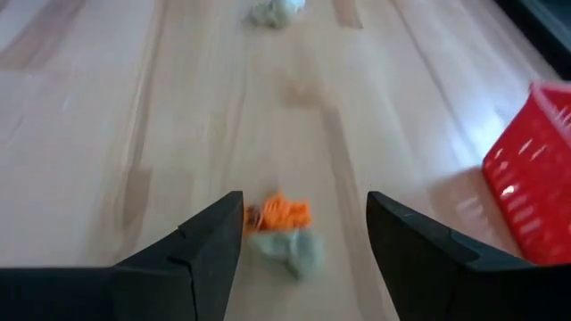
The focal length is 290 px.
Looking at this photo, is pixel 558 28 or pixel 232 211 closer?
pixel 232 211

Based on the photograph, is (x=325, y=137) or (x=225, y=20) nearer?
(x=325, y=137)

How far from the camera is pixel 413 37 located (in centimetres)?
26.0

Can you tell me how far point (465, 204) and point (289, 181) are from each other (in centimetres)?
10.5

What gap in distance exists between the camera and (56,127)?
0.151 m

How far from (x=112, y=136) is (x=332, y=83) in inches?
5.61

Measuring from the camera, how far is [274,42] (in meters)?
0.222

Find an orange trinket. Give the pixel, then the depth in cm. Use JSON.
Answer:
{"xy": [278, 212], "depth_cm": 13.5}

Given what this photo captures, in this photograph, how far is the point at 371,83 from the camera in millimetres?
215

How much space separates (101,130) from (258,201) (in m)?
0.092

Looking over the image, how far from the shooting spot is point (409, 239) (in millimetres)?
77

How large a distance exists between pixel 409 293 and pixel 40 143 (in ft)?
0.575

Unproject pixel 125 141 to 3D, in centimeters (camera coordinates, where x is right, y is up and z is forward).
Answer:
(-8.4, 0.9, 15.3)

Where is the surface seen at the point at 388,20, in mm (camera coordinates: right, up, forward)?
(98, 128, 270)

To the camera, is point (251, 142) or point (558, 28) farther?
point (558, 28)

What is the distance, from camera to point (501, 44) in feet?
0.930

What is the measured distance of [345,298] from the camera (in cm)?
13.0

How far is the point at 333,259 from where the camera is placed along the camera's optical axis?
138mm
